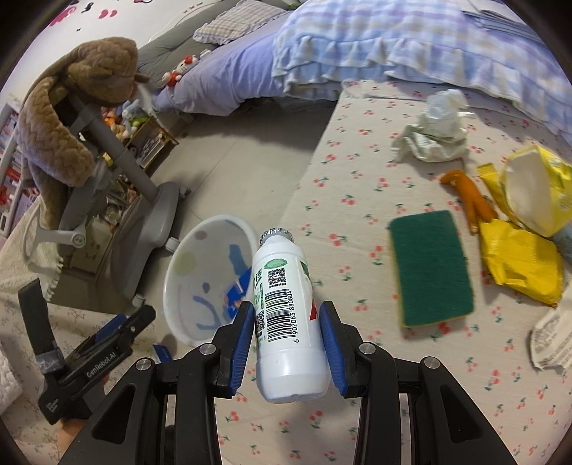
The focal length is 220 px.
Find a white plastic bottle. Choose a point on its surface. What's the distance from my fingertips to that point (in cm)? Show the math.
Where the fingertips would meet: at (289, 312), depth ≈ 12.9 cm
White plastic bottle: at (292, 370), depth ≈ 8.7 cm
Forward = object depth − fingertip depth = 8.7 − 12.9 = -4.2 cm
Right of the fingertips ≈ 0.1 cm
Down from the fingertips ≈ 1.6 cm
Distance = √(forward² + right² + down²) = √((-4.2)² + 0.1² + 1.6²) = 4.5 cm
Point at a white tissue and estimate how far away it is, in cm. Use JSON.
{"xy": [438, 137], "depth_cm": 16.4}
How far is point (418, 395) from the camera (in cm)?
5.7
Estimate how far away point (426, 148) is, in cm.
16.6
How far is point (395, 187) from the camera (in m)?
0.202
